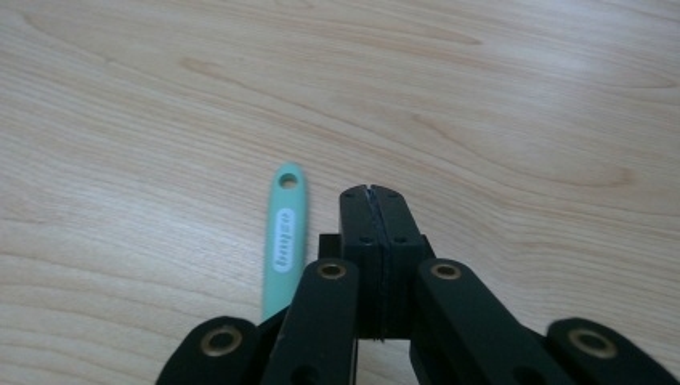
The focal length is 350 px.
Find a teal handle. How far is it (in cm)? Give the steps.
Pixel: (286, 222)
Opposite edges: (267, 240), (305, 242)
Size in pixels = √((305 - 267)² + (242 - 240)²) = 38 px
Actual size ≈ 1.4 cm
Depth = focal length · actual size / size in pixels = 350 · 1.4 / 38 = 12.9 cm
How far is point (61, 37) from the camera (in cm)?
17.4
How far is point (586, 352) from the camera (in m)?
0.054
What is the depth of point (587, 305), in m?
0.130
